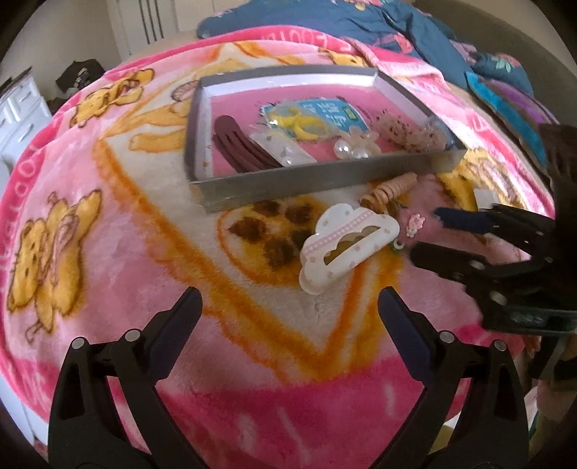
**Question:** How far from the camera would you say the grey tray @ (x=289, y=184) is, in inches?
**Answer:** That's 6.8 in.

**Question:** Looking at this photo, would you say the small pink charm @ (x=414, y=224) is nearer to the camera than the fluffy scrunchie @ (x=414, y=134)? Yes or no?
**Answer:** Yes.

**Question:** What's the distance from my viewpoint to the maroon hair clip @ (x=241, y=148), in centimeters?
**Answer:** The depth is 20.6 cm.

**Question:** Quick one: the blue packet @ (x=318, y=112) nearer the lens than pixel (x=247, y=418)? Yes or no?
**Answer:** No.

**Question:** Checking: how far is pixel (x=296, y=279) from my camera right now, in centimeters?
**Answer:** Estimated at 14.8 cm.

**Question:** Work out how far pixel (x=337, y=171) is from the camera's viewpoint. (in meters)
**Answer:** Roughly 0.172 m from the viewpoint.

